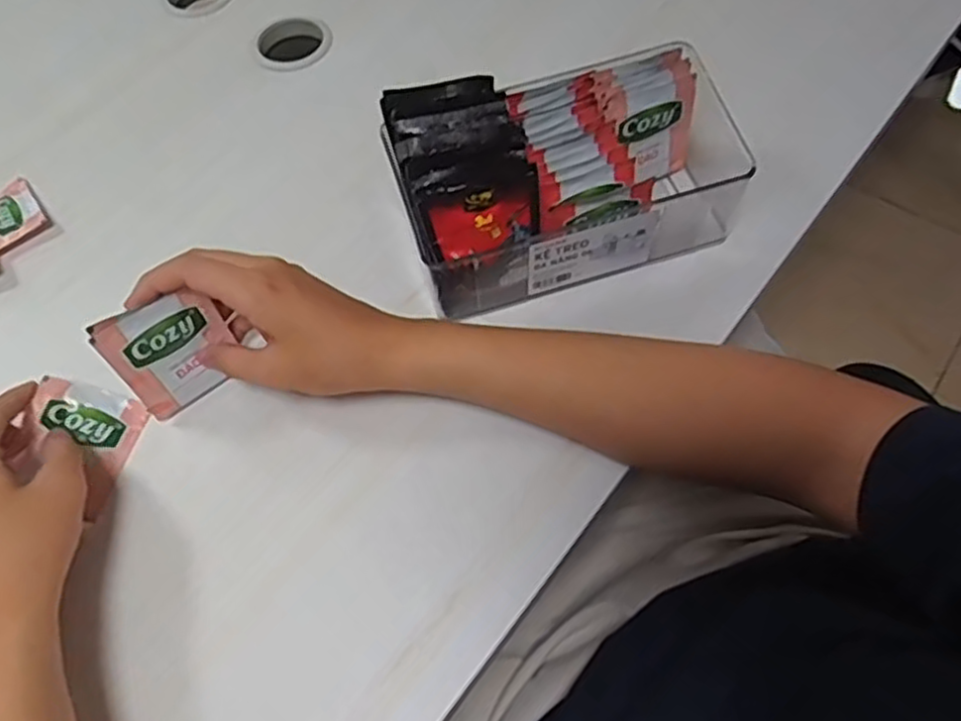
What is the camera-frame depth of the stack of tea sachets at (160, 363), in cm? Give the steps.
Edge pixels: (117, 374), (218, 308)
True size across the line of sight: about 7.2 cm
Size in pixels = sqrt((218 - 117)^2 + (374 - 308)^2) = 121 px
Focal length: about 720 px
Depth = focal length * true size / size in pixels = 720 * 7.2 / 121 = 42.8 cm
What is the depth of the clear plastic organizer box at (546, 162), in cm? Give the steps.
Edge pixels: (404, 210), (730, 114)
True size across the line of sight: about 22.1 cm
Size in pixels = sqrt((730 - 404)^2 + (210 - 114)^2) = 340 px
Depth = focal length * true size / size in pixels = 720 * 22.1 / 340 = 46.8 cm
